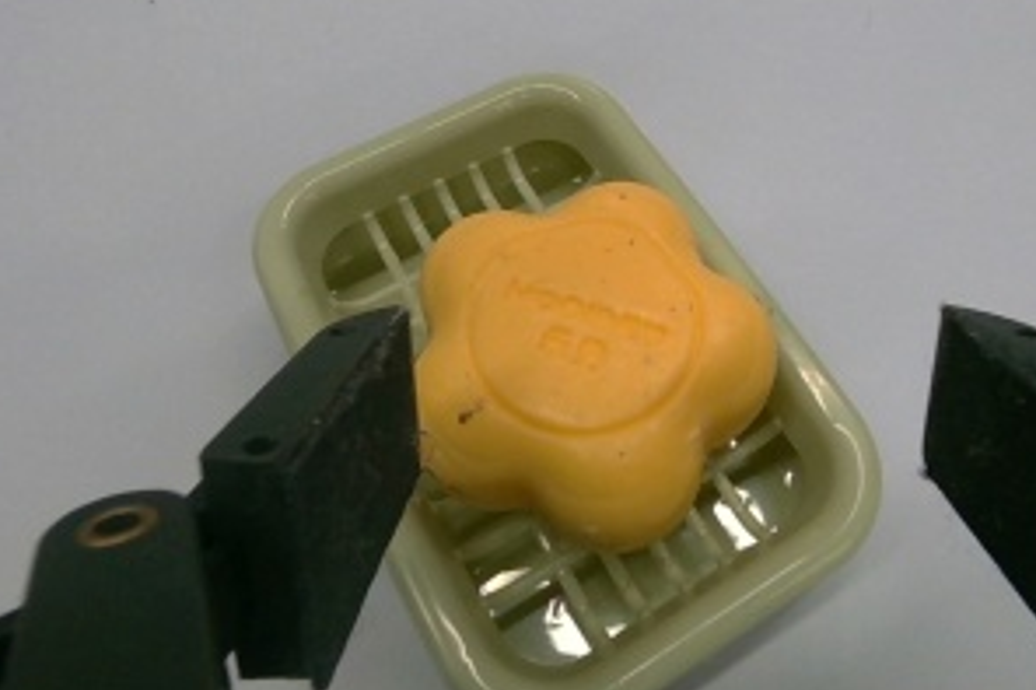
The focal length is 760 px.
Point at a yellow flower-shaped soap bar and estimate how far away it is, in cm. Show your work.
Pixel: (600, 359)
Endpoints: (474, 502), (677, 213)
Span in the image = sqrt((677 - 474)^2 + (502 - 213)^2) = 353 px
True span ≈ 6.1 cm
Depth = focal length * true span / span in the image = 760 * 6.1 / 353 = 13.1 cm
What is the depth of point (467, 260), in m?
0.130
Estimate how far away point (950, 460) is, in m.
0.092
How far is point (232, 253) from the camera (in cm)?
18.7
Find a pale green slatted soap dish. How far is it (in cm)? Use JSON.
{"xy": [568, 628], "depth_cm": 14.0}
